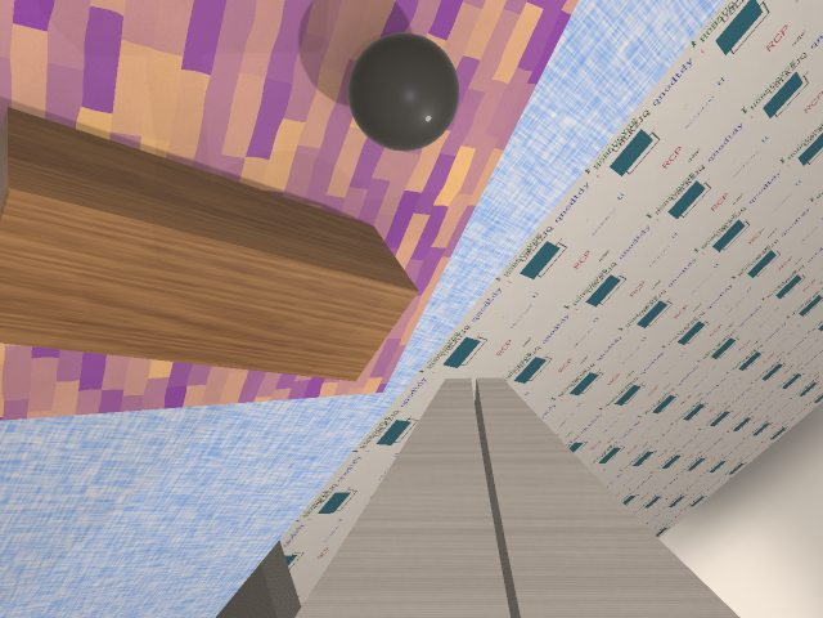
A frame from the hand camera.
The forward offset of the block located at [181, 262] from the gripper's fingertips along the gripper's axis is 10 cm.
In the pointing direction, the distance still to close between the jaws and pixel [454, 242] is 21 cm.
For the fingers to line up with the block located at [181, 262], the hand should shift 9 cm left.
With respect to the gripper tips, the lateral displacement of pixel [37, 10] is 12 cm left.
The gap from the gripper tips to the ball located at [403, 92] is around 14 cm.
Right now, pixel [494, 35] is 20 cm from the gripper tips.
